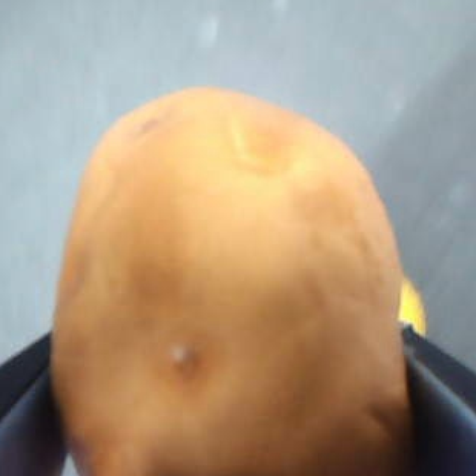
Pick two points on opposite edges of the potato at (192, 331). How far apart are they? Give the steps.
Actual size ≈ 5.0 cm
Edge pixels: (54, 331), (399, 331)
Size in the image = 399 - 54 = 345 px
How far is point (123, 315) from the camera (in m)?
0.09
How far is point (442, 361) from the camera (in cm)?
11.4
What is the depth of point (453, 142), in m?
0.52
